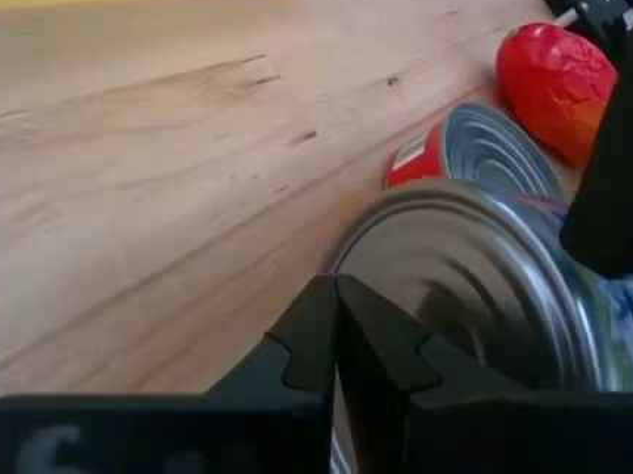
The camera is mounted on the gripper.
1. What is the distance between the camera and the red fruit at (555,74) in cm? Leave out the unit.
27.2
2. Gripper needs to go left or right to reach the red fruit at (555,74)?
right
3. Which direction, left or right, aligns the end effector with the can at (500,260)?
right
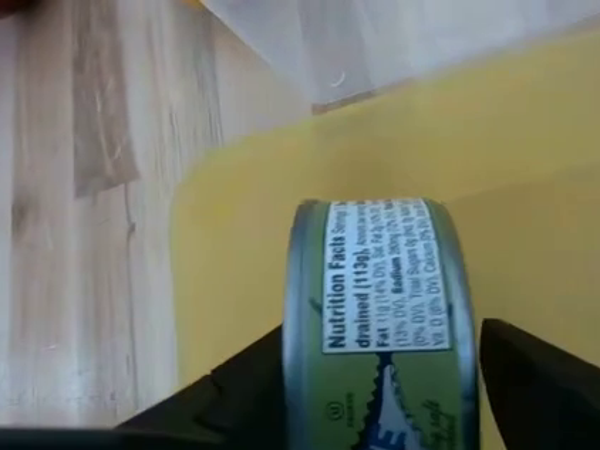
4. What is the distance between the camera and the can in cm? Leave out the unit.
7.9
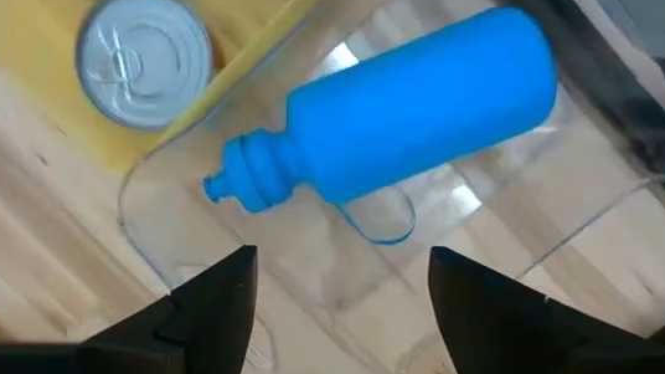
5. What is the distance between the camera and the blue bottle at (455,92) in cm? Leave out the unit.
20.8
